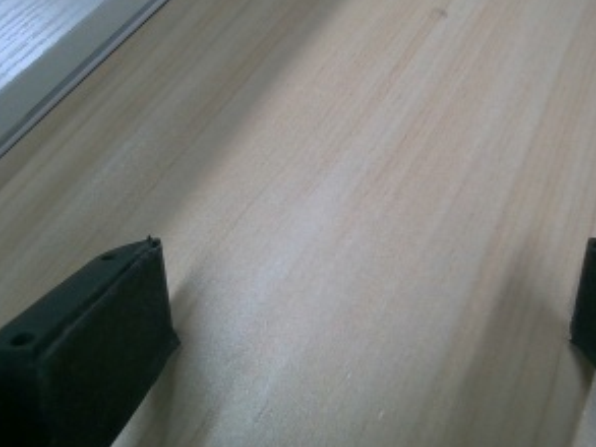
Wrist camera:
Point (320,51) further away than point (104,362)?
yes
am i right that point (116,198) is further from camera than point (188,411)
yes
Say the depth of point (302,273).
0.110m
